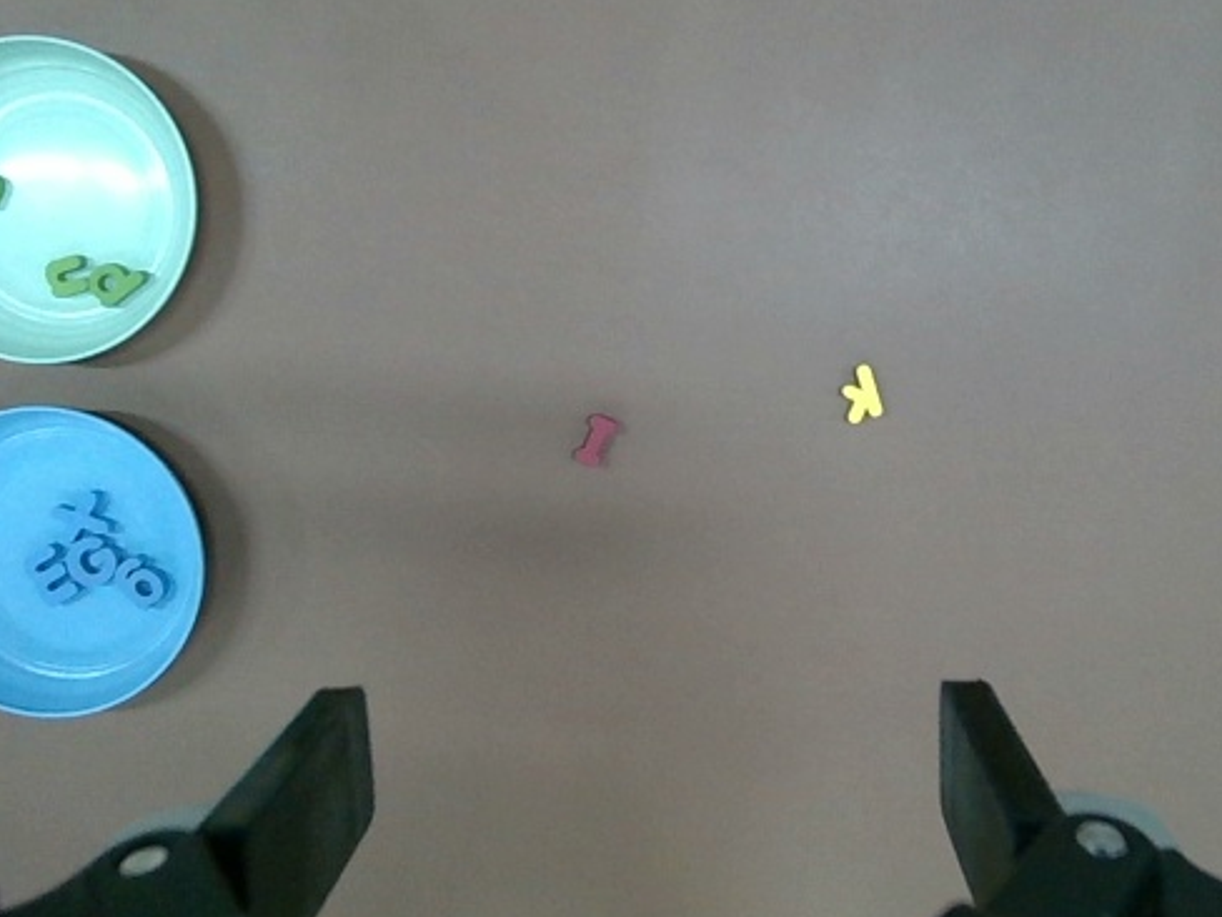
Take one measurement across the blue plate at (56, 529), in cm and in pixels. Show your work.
Physical span: about 19.6 cm
Opposite edges: (60, 409), (60, 715)
Span in pixels = 715 - 409 = 306 px
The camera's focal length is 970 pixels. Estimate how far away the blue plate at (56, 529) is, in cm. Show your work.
Distance = focal length * physical span / span in pixels = 970 * 19.6 / 306 = 62.1 cm
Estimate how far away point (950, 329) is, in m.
0.605
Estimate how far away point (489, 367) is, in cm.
61.3
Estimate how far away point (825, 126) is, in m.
0.599
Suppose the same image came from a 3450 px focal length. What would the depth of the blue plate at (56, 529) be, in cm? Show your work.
Distance = focal length * physical span / span in pixels = 3450 * 19.6 / 306 = 221.0 cm
